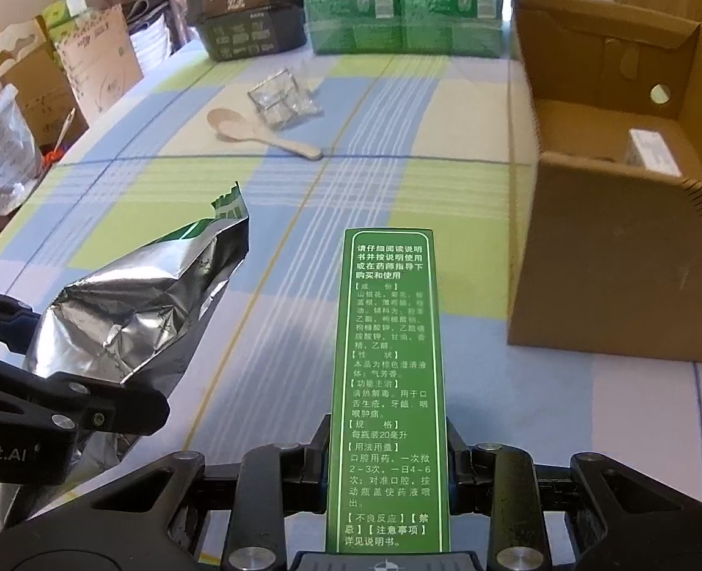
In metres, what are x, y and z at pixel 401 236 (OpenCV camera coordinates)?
(0.015, -0.015, 0.138)

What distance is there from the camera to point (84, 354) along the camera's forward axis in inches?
6.06

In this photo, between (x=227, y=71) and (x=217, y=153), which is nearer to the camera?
(x=217, y=153)

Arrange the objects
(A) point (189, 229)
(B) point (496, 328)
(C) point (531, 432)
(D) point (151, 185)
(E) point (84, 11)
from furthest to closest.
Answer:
(E) point (84, 11) → (D) point (151, 185) → (B) point (496, 328) → (C) point (531, 432) → (A) point (189, 229)

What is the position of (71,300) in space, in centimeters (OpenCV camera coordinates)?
(-11.5, 0.4, 16.3)

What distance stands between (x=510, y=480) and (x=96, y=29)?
60.56 inches

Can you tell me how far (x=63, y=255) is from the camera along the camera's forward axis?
393 mm

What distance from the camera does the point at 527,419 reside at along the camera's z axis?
0.746 feet

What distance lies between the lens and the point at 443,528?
88mm

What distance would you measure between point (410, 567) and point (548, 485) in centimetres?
4.1

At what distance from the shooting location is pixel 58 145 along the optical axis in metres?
1.058

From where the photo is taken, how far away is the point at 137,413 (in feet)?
0.500

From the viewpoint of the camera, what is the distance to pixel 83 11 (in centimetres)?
112.9

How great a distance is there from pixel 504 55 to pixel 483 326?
1.429 feet

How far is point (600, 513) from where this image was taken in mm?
60

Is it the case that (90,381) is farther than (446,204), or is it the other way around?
(446,204)

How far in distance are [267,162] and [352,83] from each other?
0.578ft

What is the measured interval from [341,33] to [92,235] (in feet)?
1.343

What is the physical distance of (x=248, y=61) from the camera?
2.070 ft

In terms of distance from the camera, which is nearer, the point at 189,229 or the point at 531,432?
the point at 189,229

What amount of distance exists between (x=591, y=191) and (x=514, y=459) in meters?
0.129

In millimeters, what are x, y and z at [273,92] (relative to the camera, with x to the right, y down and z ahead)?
(-89, -216, 478)

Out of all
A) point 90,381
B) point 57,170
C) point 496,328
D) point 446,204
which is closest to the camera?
point 90,381
